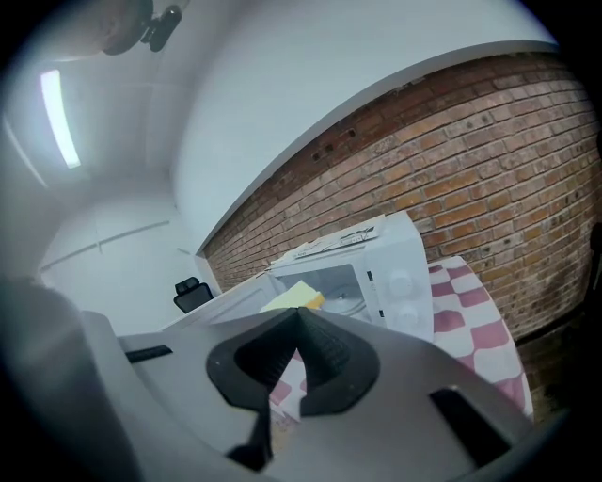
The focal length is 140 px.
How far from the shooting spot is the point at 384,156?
45.9 centimetres

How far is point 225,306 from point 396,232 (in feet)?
1.496

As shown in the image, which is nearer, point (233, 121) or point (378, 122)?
point (378, 122)

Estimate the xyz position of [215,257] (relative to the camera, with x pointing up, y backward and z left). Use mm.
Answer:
(-256, -1790, 1193)

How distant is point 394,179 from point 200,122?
1.506 m

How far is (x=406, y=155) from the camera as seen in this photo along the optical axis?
410 mm

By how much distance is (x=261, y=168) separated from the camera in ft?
2.129

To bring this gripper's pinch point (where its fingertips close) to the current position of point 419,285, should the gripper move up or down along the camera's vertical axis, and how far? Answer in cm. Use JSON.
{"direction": "down", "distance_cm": 2.2}

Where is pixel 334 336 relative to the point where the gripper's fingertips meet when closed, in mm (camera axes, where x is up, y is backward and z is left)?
(0, 40, -25)

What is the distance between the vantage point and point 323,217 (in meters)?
0.697

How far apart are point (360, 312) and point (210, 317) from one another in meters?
0.418

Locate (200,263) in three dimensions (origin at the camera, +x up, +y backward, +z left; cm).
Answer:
(-39.9, -205.4, 167.5)

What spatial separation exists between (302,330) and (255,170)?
0.757 metres

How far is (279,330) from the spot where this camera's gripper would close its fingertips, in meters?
0.026

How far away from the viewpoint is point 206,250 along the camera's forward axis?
198.5 cm

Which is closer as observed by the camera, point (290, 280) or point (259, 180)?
point (290, 280)

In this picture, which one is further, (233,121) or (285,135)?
(233,121)

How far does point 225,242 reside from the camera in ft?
4.739

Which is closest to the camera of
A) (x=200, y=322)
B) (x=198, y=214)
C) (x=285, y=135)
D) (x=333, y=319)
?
(x=333, y=319)

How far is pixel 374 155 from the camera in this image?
0.477m

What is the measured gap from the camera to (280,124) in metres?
0.509

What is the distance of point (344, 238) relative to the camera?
12.43 inches

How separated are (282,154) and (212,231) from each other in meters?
1.091

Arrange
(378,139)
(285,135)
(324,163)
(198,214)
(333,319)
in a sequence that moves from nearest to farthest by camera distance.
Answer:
1. (333,319)
2. (378,139)
3. (285,135)
4. (324,163)
5. (198,214)

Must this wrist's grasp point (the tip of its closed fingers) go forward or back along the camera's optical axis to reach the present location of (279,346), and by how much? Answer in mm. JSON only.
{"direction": "back", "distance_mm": 25}

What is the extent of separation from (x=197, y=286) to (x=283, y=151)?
6.696ft

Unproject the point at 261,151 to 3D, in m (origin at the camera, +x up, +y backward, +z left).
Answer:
(0.426, -0.611, 0.193)
